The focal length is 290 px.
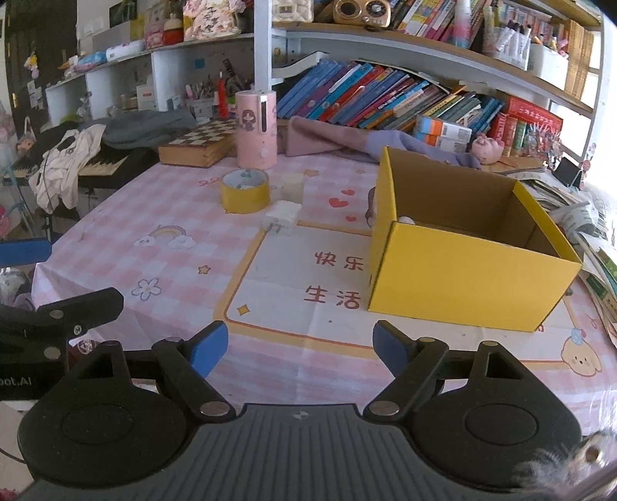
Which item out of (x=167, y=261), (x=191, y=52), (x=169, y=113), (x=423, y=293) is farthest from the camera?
(x=191, y=52)

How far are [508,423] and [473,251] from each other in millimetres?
228

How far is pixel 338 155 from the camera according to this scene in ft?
2.199

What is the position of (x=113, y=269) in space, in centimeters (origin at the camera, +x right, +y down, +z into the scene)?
(-26.4, 1.7, 34.8)

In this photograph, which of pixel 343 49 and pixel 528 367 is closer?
pixel 528 367

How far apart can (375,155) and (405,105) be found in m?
0.220

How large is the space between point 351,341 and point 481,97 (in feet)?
2.627

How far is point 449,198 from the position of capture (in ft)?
1.368

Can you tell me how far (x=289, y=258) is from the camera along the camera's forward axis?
1.240 feet

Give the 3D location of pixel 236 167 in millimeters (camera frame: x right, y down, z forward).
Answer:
(-138, -199, 605)

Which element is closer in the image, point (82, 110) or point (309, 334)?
point (309, 334)

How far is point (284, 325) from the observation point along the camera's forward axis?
29.7 cm

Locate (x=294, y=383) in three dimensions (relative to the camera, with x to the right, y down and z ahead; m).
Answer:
(-0.005, 0.130, 0.277)

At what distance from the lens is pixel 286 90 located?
74.7cm

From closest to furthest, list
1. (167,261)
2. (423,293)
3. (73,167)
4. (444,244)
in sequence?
(444,244), (423,293), (167,261), (73,167)

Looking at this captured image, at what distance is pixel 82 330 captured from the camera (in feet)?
0.347

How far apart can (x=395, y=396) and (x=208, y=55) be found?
1218 mm

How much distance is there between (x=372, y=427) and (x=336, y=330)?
0.251 m

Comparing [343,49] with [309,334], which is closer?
[309,334]

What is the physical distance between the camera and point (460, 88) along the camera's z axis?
582 mm

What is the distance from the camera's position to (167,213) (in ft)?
1.497

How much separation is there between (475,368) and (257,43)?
787mm

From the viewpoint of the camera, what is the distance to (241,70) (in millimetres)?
868
